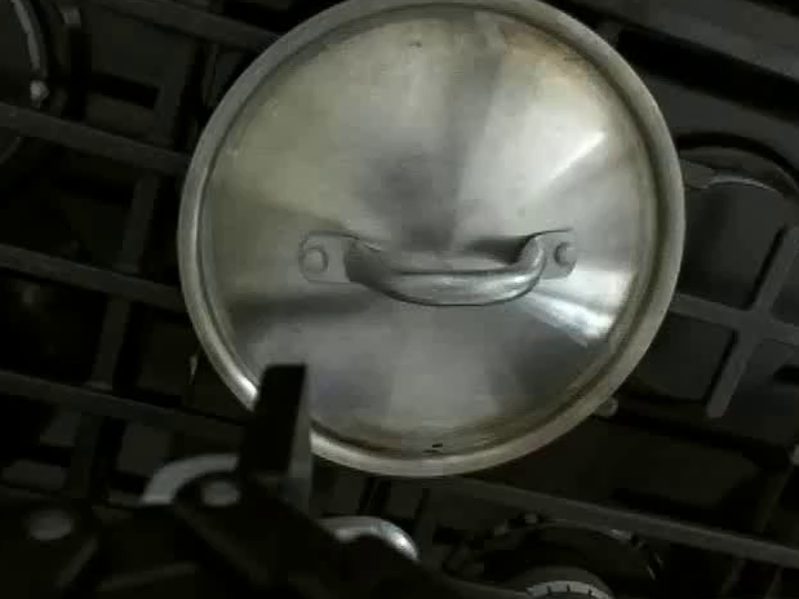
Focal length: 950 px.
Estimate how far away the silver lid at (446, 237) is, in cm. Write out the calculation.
Physical size: about 19.5 cm
Edge pixels: (230, 87), (635, 368)
Size in pixels = sqrt((635 - 230)^2 + (368 - 87)^2) = 493 px
Depth = focal length * physical size / size in pixels = 950 * 19.5 / 493 = 37.6 cm
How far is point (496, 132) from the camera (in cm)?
34.9
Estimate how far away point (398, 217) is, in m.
0.352
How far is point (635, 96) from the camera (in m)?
0.353
